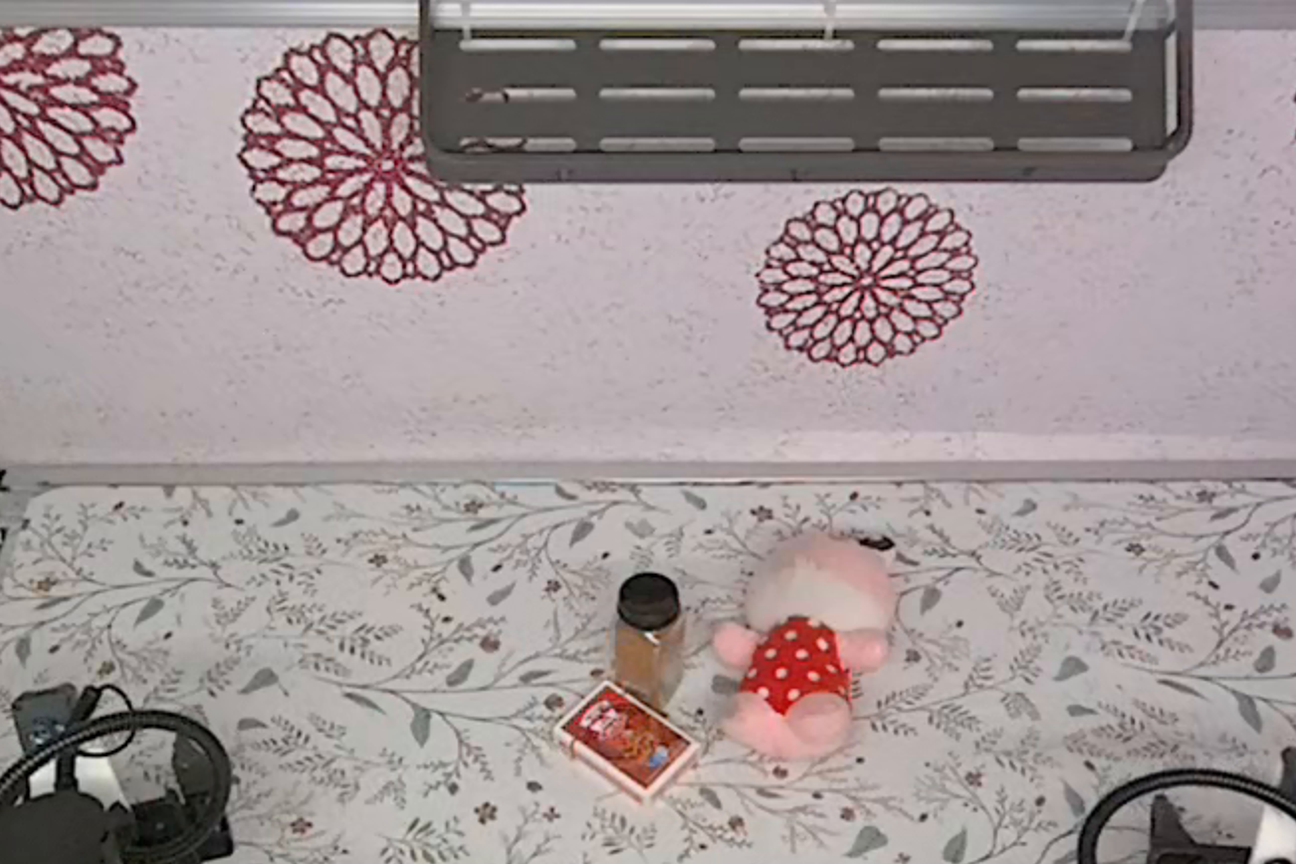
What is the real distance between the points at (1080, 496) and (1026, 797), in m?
0.310
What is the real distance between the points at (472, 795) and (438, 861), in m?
0.059
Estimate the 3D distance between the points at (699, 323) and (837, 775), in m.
0.381
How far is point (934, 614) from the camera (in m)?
1.147
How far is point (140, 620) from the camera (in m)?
1.144
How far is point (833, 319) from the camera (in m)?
1.182
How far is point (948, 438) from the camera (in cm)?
127.8
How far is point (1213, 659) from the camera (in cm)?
111.7
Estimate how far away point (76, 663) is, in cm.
111.3
